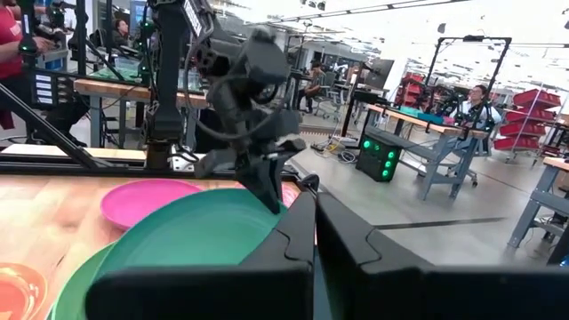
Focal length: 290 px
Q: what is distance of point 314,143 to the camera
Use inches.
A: 161.5 in.
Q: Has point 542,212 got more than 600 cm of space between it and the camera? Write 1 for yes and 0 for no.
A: 0
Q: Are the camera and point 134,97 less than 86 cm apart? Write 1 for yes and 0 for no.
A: 0
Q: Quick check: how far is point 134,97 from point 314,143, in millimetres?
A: 2763 mm.
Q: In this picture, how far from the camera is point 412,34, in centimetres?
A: 462.9 cm.
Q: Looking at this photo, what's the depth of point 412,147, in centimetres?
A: 321.5 cm.
